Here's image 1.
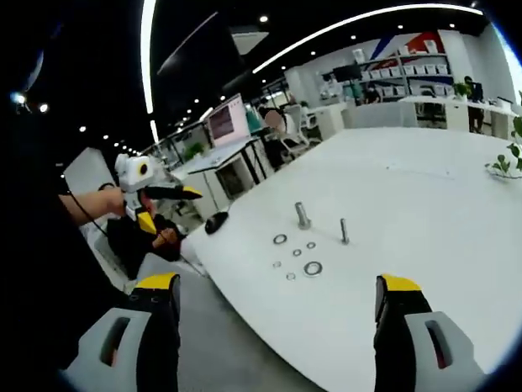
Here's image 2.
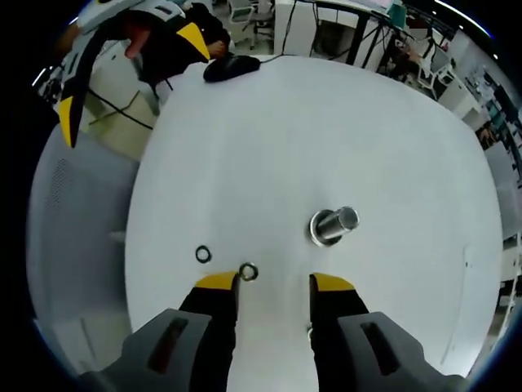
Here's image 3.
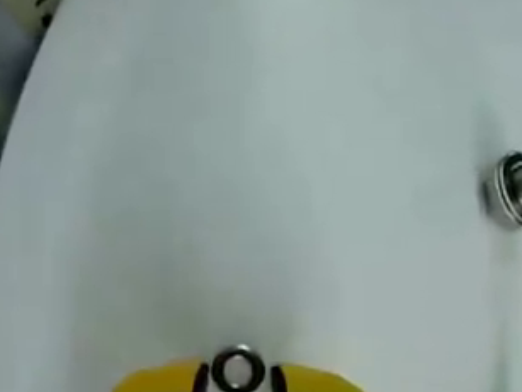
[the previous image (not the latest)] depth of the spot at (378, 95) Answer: approximately 25.1 centimetres
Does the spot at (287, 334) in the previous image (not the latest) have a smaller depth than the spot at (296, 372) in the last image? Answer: nope
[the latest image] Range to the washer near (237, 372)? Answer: approximately 11.8 centimetres
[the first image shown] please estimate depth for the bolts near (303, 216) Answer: approximately 40.1 centimetres
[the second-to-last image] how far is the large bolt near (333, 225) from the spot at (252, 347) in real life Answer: approximately 15.3 centimetres
